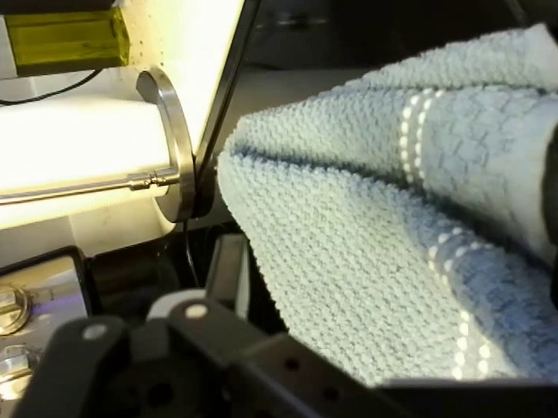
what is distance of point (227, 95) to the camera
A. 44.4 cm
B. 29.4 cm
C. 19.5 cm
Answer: A
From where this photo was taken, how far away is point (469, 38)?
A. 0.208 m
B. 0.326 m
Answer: A
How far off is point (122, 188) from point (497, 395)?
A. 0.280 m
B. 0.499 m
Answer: B
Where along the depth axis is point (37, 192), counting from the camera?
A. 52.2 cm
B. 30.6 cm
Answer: A
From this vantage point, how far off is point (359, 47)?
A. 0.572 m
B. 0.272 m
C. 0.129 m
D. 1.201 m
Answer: B
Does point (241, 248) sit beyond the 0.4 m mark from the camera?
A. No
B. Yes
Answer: A
